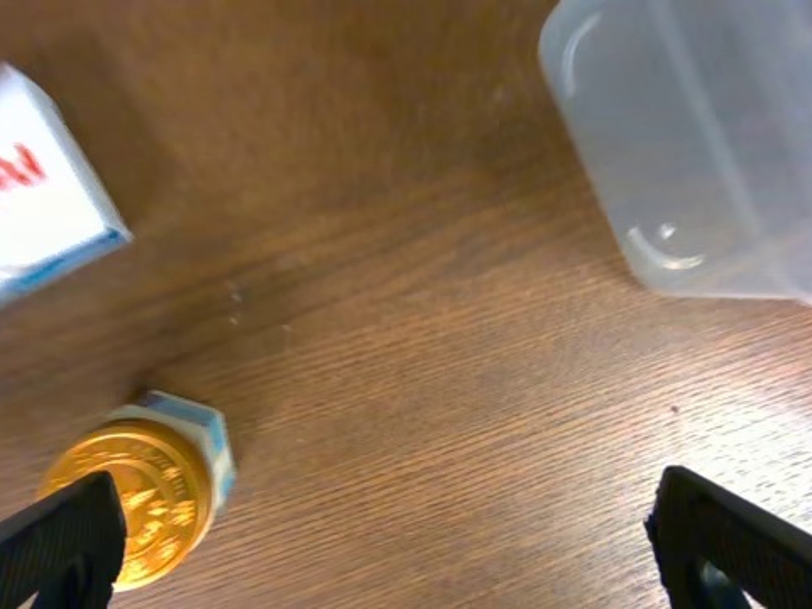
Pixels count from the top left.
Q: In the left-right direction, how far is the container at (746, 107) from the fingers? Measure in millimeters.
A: right 140
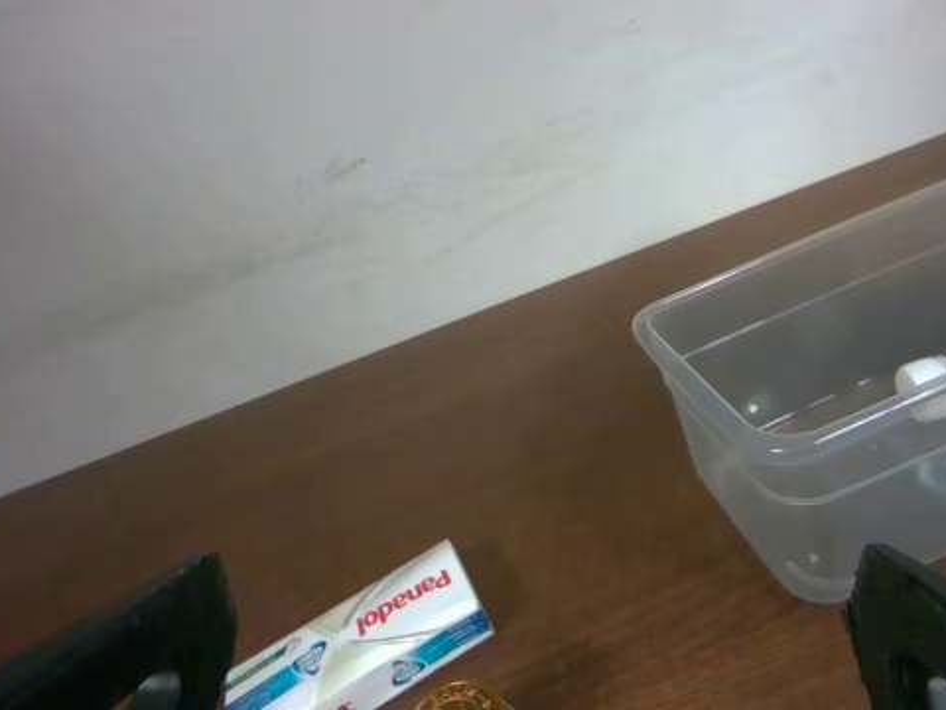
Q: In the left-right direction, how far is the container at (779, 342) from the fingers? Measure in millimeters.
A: right 115
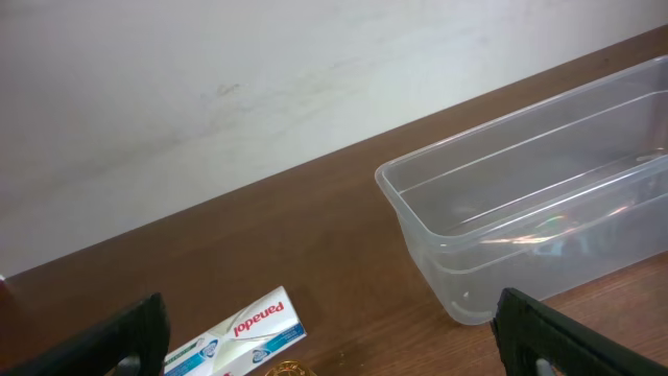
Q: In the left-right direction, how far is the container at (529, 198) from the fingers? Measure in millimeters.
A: right 207
